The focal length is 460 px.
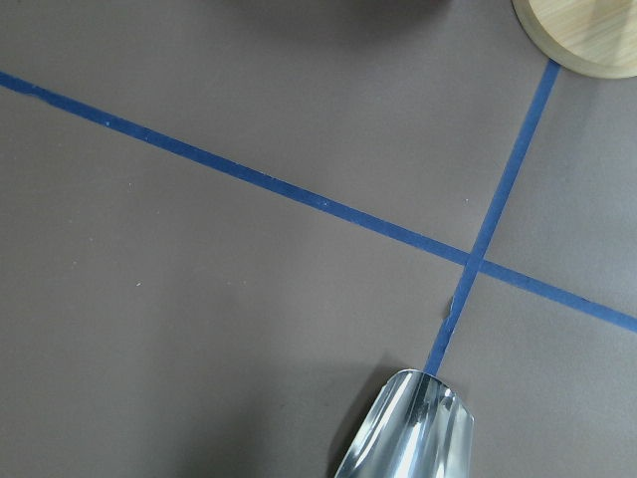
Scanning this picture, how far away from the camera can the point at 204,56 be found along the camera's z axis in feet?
1.10

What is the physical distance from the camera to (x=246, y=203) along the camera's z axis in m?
0.34

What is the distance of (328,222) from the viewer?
0.34 meters

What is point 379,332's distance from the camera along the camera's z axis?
340mm

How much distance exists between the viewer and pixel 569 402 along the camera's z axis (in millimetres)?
342

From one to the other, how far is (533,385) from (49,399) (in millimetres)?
360

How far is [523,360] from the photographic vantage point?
341mm

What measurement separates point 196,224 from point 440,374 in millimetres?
212

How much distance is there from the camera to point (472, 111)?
33.7 cm

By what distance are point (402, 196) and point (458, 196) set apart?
0.04 m

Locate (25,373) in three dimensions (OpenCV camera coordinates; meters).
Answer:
(-0.218, 0.101, 0.339)

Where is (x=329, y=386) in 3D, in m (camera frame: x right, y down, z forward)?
(0.008, 0.111, 0.341)

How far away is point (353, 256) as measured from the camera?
339 mm

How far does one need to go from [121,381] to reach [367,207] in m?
0.22

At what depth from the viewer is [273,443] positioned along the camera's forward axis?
1.120 ft

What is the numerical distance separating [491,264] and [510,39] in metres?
0.17

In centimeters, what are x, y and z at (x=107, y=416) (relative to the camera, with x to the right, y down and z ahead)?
(-15.7, 13.3, 34.0)

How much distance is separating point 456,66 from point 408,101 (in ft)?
0.14
